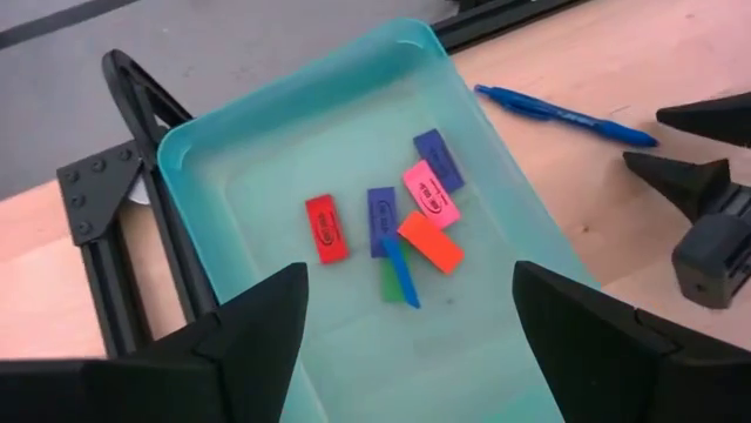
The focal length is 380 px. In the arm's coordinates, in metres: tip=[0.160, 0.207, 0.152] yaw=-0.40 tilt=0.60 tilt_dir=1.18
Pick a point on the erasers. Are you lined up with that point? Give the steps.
Erasers: at (411, 217)
Going straight down, the gripper lands at: (395, 299)
Gap right in the image ~ 0.012 m
Gap up in the image ~ 0.055 m
Image right, in the arm's axes = (cos(yaw), sin(yaw)) = (cos(-0.40), sin(-0.40)) = (0.921, -0.389)
Image up, in the arm's axes = (-sin(yaw), cos(yaw)) = (0.389, 0.921)
Move = gap right * image right + gap up * image up = 0.012 * (0.921, -0.389) + 0.055 * (0.389, 0.921) = (0.032, 0.046) m
Target = tip + move = (0.160, 0.207) + (0.032, 0.046) = (0.192, 0.253) m
Distance to move = sqrt(0.032**2 + 0.046**2) = 0.056 m
Lined up (within 0.02 m)? 0.056 >= 0.02, so no
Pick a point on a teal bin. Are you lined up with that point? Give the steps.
Teal bin: at (224, 154)
Going straight down, the gripper lands at: (395, 299)
Gap right in the image ~ -0.128 m
Gap up in the image ~ 0.107 m
Image right, in the arm's axes = (cos(yaw), sin(yaw)) = (cos(-0.40), sin(-0.40)) = (0.921, -0.389)
Image up, in the arm's axes = (-sin(yaw), cos(yaw)) = (0.389, 0.921)
Move = gap right * image right + gap up * image up = -0.128 * (0.921, -0.389) + 0.107 * (0.389, 0.921) = (-0.076, 0.148) m
Target = tip + move = (0.160, 0.207) + (-0.076, 0.148) = (0.084, 0.355) m
Distance to move = sqrt((-0.076)**2 + 0.148**2) = 0.166 m
Lined up (within 0.02 m)? 0.166 >= 0.02, so no
